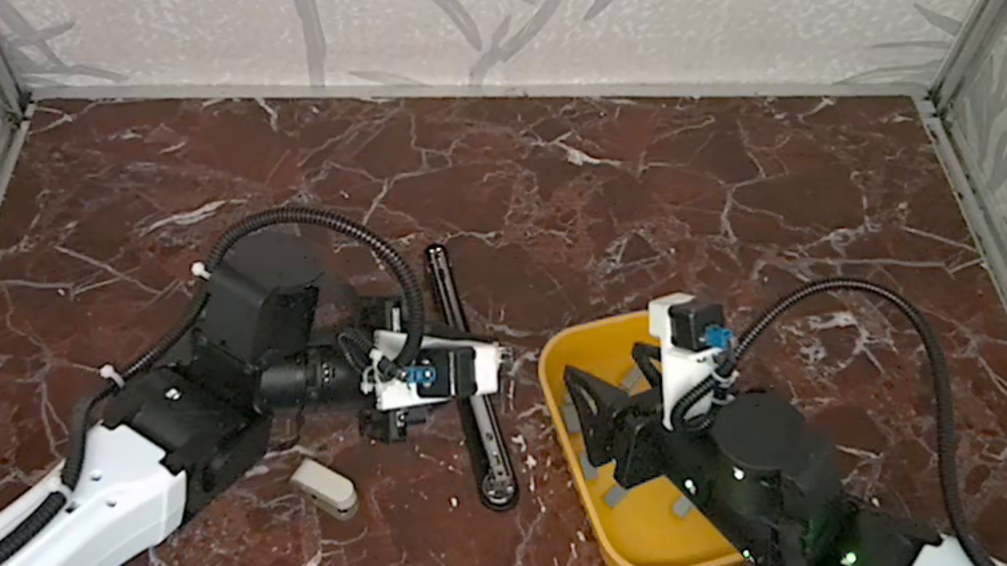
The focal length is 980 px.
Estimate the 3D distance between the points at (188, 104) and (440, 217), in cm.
37.1
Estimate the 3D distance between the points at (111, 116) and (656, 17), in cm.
68.7
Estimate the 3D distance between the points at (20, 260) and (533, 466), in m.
0.601
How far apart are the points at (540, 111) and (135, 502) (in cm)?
80.4
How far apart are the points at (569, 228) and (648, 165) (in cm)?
14.0
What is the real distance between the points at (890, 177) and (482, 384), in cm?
76.2
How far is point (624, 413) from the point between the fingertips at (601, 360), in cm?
9.3
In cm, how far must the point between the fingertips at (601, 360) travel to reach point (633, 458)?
11.0
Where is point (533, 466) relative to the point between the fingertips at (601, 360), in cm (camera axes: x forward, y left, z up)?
11.9, 4.4, -12.3
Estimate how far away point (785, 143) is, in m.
1.194
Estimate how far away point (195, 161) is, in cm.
117.3
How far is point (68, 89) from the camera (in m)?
1.272
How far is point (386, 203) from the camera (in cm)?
113.7
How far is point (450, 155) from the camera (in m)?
1.183
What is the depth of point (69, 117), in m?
1.216
